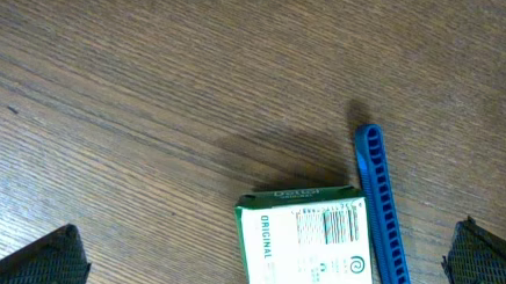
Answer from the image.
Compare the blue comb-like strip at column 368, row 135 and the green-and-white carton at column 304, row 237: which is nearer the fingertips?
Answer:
The green-and-white carton
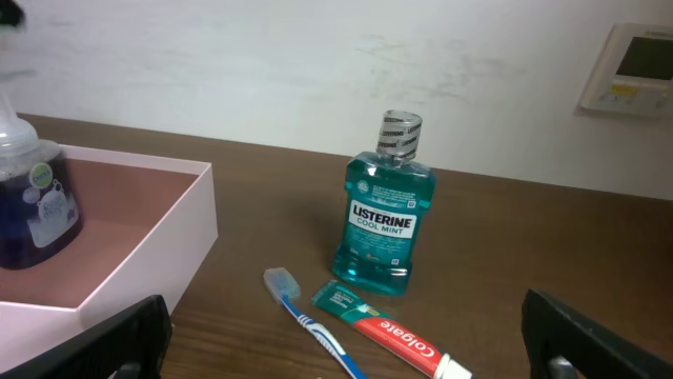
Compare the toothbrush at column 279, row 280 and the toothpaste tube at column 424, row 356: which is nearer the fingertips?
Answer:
The toothpaste tube
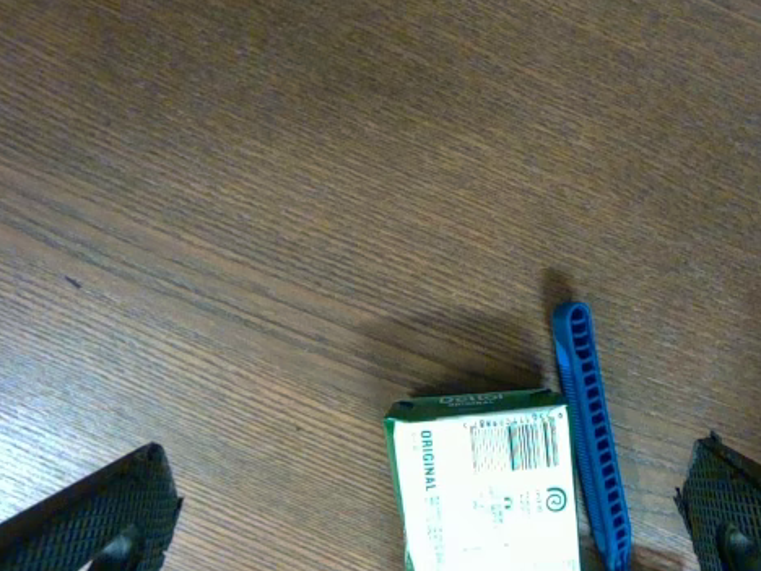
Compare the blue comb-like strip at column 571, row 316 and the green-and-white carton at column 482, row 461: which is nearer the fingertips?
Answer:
The green-and-white carton
